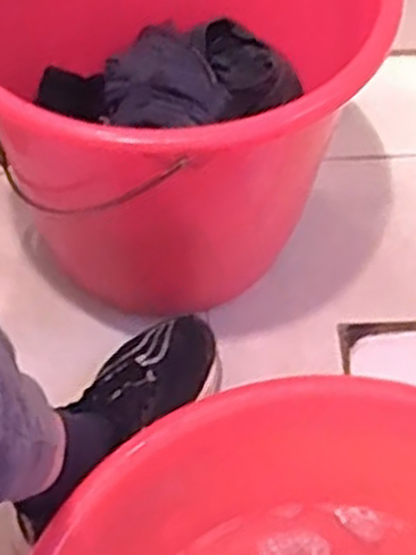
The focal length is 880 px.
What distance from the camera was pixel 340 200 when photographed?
3.151ft

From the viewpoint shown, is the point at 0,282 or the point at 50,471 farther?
the point at 0,282

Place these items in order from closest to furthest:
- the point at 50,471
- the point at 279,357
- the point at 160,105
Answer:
the point at 50,471, the point at 160,105, the point at 279,357

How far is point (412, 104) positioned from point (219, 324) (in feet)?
1.239

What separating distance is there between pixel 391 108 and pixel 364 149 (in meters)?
0.072

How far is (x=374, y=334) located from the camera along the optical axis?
0.901 meters

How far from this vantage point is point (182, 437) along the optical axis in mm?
665

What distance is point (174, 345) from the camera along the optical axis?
0.794m

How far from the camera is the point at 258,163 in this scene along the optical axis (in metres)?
0.663

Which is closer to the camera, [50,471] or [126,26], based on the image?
[50,471]

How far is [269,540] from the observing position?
76.6 cm

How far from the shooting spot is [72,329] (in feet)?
2.896

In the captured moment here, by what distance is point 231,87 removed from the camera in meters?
0.843

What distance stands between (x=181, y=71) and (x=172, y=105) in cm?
3.1

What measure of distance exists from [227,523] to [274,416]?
124mm

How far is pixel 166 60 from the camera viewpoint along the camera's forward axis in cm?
79.6

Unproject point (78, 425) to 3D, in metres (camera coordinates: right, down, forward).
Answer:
(-0.100, 0.115, 0.676)

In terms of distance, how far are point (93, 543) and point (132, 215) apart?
0.813ft

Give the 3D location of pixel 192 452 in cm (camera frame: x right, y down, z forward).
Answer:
(-1.2, 13.6, 68.1)

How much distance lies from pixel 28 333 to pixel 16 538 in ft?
0.714

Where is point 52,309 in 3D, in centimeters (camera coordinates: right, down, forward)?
(-16.0, 3.3, 89.7)

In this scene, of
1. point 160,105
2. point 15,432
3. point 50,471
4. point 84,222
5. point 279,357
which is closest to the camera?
point 15,432
